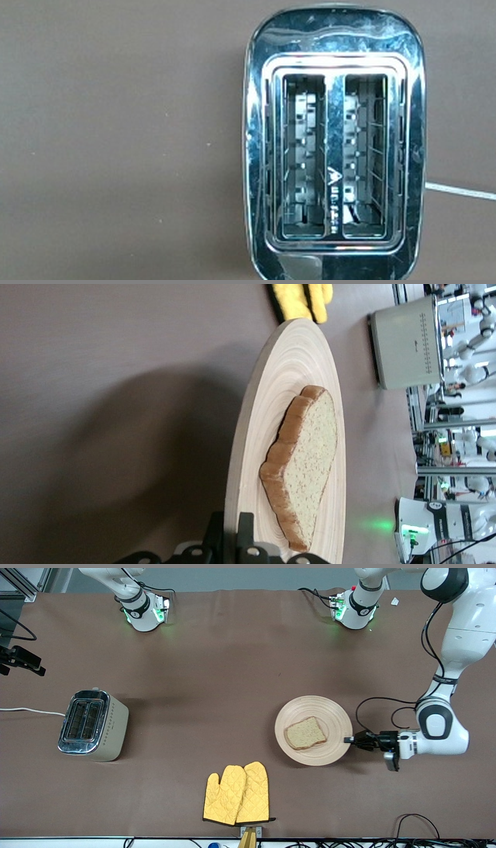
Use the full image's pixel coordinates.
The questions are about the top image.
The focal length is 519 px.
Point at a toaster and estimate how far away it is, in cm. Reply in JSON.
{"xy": [336, 163], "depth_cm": 43.7}
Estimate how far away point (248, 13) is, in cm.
59.6
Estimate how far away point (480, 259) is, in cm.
63.4
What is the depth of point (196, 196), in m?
0.623
